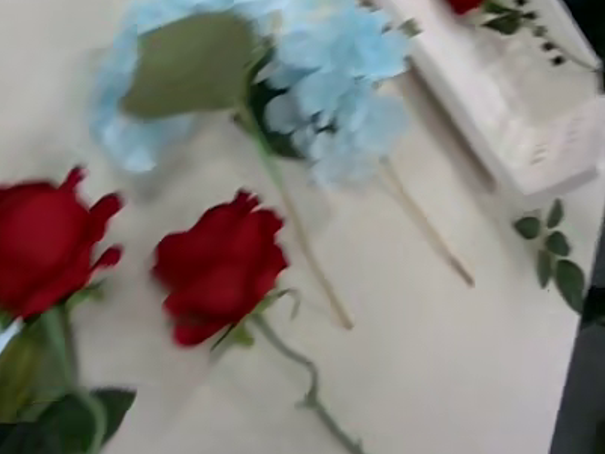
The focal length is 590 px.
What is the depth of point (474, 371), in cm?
54.2
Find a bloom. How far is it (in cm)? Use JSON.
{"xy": [24, 246], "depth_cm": 25.2}
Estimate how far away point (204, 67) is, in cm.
32.4
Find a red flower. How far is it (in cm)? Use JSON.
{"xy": [231, 260], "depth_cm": 33.4}
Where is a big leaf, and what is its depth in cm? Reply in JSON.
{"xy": [195, 62], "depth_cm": 31.1}
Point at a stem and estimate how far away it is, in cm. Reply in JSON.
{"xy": [314, 401], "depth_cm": 40.2}
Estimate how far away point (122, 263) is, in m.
0.35
